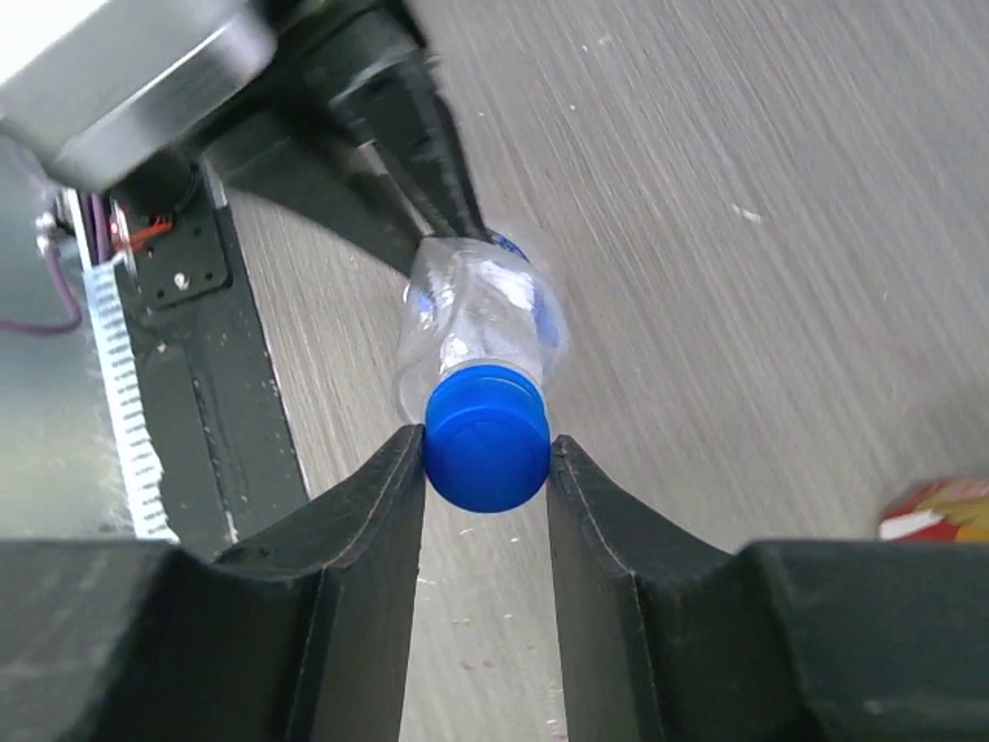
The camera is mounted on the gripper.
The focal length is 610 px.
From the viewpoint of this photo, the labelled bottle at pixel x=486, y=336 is 17 cm away.
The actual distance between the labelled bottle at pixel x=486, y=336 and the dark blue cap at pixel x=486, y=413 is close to 5 cm.
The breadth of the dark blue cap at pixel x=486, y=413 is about 3 cm.
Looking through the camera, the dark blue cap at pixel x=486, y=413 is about 13 cm away.
